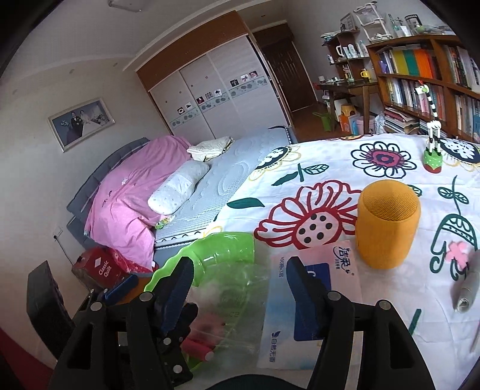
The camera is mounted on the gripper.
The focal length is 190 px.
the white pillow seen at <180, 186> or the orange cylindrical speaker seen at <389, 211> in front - The orange cylindrical speaker.
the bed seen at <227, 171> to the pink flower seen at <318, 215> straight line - 135 cm.
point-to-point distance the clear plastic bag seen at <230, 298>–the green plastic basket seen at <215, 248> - 10 cm.
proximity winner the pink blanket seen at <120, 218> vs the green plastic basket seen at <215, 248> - The green plastic basket.
